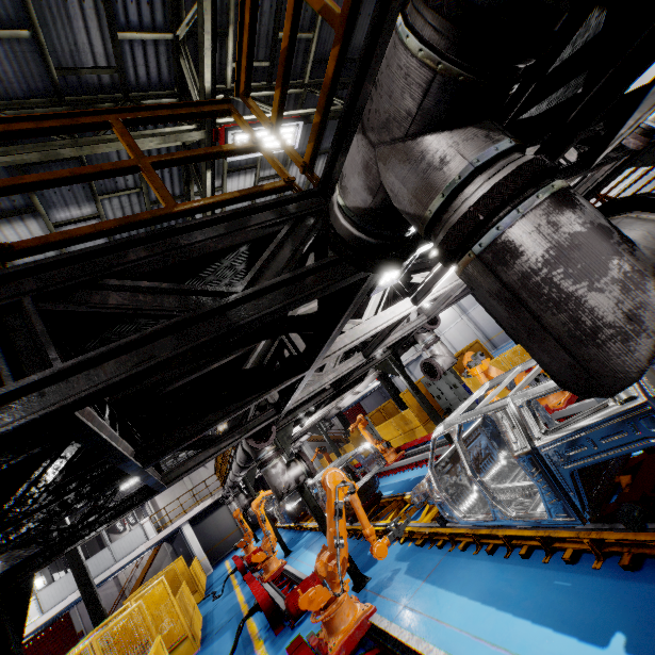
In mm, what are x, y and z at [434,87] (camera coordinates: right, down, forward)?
(362, -814, 1147)

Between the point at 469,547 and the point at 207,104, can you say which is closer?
the point at 207,104

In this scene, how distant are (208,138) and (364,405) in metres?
42.7

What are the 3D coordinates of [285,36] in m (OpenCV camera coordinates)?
(-0.29, -2.00, 2.33)

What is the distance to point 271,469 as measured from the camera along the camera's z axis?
21.2 feet

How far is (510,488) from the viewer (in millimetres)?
5138

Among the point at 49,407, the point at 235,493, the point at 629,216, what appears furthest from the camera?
the point at 235,493

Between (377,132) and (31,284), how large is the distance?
5.92 ft

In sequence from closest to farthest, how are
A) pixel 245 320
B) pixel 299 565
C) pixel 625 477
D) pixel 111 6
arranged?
pixel 245 320 → pixel 625 477 → pixel 111 6 → pixel 299 565

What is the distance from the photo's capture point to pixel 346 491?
18.3ft

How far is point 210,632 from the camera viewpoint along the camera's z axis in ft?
35.7

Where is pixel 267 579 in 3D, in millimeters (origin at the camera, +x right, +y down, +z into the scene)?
(-1736, 7354, 10019)

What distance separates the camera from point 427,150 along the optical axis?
1268 millimetres

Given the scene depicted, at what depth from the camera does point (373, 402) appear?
153 feet

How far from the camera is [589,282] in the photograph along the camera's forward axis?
3.50 ft

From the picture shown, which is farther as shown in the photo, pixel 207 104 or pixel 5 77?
pixel 5 77

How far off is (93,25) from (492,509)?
8618mm

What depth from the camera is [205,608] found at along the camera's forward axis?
47.8 ft

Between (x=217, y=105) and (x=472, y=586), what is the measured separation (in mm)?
6322

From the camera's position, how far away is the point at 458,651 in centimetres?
377

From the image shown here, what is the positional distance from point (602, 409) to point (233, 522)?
31.8 m

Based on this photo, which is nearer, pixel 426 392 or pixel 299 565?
pixel 299 565

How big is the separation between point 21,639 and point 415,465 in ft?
34.2
